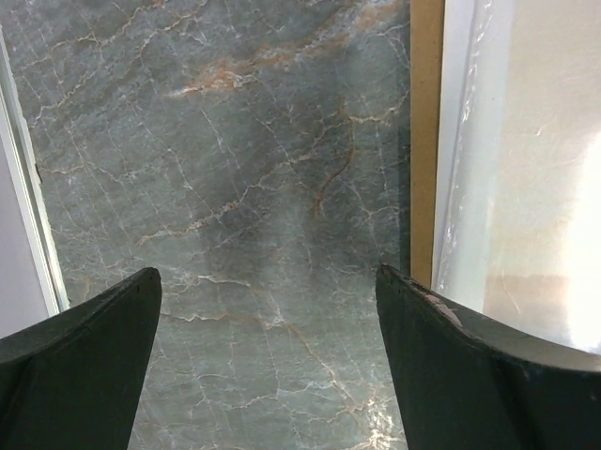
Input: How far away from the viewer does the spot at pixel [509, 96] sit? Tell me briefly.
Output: Estimated at 12.1 cm.
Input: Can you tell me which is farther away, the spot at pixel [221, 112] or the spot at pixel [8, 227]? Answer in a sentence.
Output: My answer is the spot at pixel [8, 227].
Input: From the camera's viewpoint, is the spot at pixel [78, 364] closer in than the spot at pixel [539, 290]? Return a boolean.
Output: True
